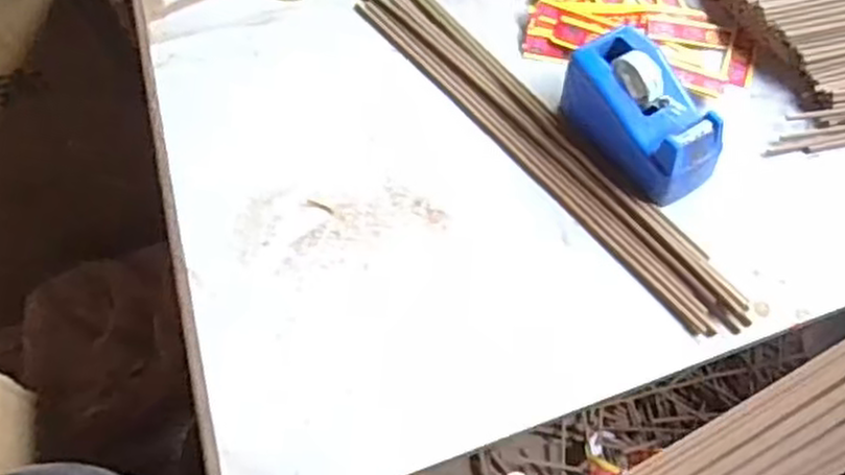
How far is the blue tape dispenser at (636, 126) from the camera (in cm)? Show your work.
Opposite edges: (576, 49), (707, 180)
True span ≈ 11.1 cm
Apparent span = √((707 − 576)² + (180 − 49)²) = 185 px
Focal length ≈ 800 px
Depth = focal length × true span ÷ apparent span = 800 × 11.1 ÷ 185 = 48.0 cm
